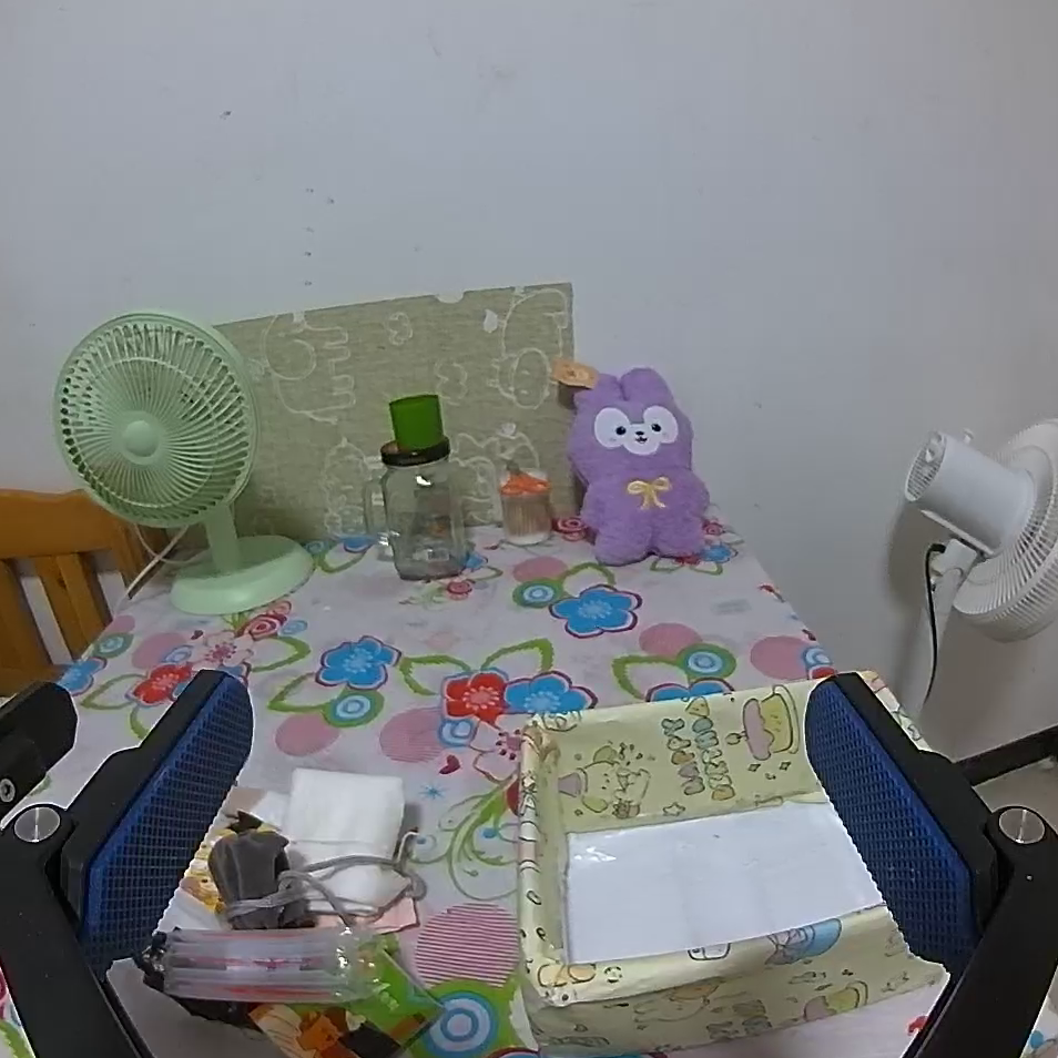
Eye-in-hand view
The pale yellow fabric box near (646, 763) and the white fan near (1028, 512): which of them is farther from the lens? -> I think the white fan.
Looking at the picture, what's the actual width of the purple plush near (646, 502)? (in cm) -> Best guess: 12.0 centimeters.
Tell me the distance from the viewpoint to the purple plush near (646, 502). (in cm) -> Close to 69.4 centimeters.
